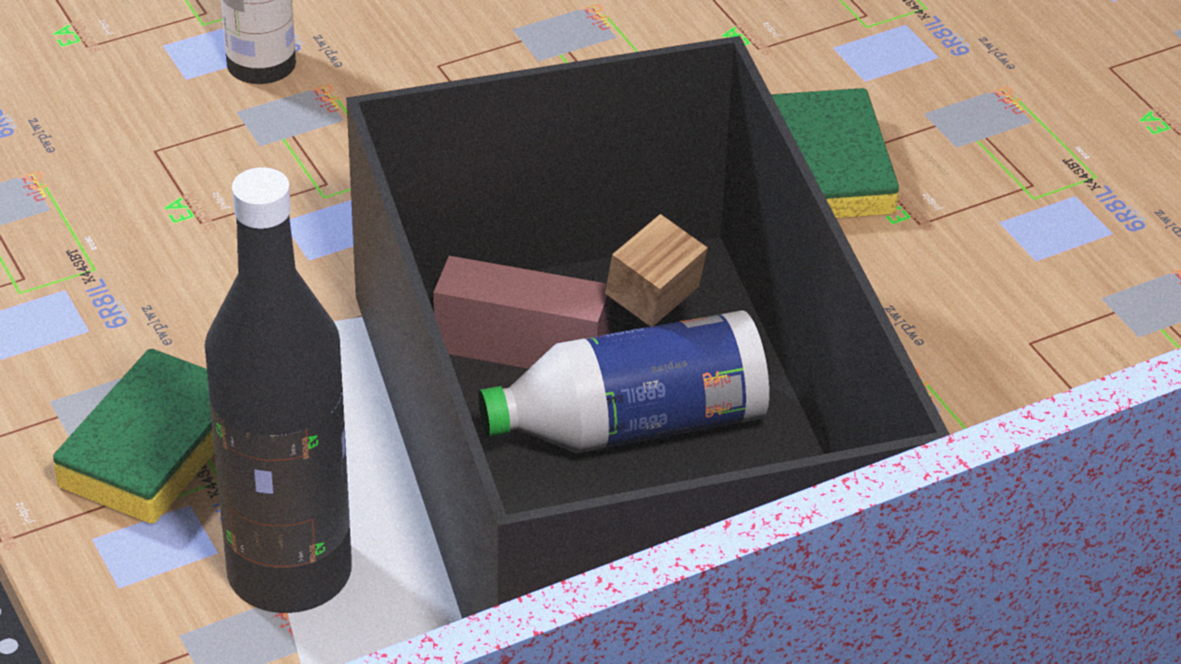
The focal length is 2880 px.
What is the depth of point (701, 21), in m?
2.153
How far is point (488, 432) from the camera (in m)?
1.785
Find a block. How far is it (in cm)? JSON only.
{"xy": [655, 270], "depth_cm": 178.8}
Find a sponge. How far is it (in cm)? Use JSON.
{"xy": [141, 439], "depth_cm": 178.0}
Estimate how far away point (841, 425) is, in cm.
177.2
